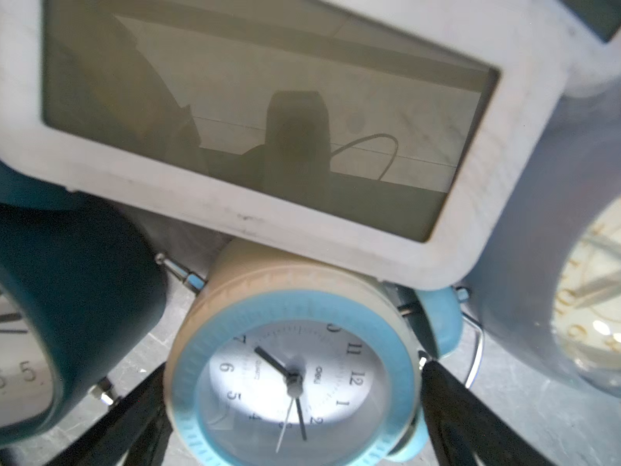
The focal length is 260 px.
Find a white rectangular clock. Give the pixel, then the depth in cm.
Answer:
[257,133], 6.7 cm

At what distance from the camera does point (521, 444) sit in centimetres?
6.3

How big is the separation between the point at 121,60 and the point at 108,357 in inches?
3.42

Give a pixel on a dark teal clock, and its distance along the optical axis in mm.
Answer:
[56,291], 76 mm

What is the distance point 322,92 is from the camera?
65 millimetres

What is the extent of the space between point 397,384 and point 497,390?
116mm

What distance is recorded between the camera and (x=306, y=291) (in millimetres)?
70

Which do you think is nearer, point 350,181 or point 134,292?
point 350,181

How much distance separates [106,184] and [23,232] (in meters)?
0.034

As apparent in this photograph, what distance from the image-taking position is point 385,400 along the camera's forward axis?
0.277ft

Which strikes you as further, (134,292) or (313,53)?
(134,292)

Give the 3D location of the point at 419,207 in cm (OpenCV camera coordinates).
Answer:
(3.0, -0.7, 7.4)

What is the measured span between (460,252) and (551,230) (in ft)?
0.089

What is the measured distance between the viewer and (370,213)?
7.4 centimetres

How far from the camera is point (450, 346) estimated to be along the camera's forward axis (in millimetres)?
92

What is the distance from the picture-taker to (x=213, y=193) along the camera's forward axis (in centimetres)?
7.1

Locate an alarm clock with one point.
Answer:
(290, 387)

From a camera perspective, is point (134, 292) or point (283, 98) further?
point (134, 292)

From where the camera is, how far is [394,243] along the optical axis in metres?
0.077

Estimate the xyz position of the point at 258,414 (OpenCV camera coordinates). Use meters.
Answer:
(-0.018, 0.058, 0.090)

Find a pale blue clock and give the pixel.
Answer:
(600, 282)
